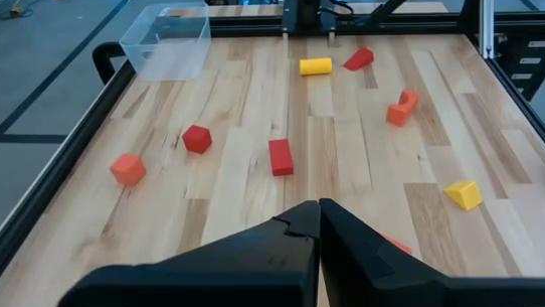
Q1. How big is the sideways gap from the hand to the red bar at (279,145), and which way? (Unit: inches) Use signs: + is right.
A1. -0.9

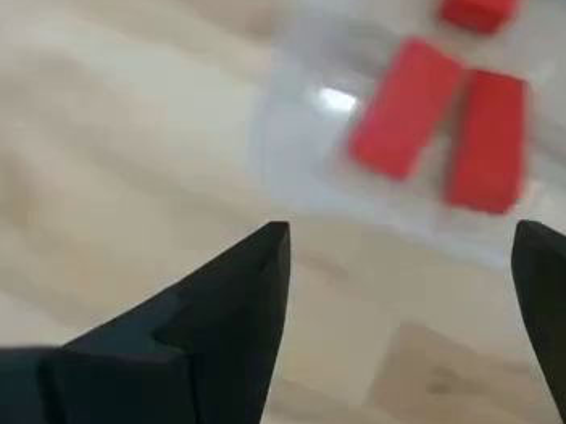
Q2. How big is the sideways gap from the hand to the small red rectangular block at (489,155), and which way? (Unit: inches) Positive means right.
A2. 1.9

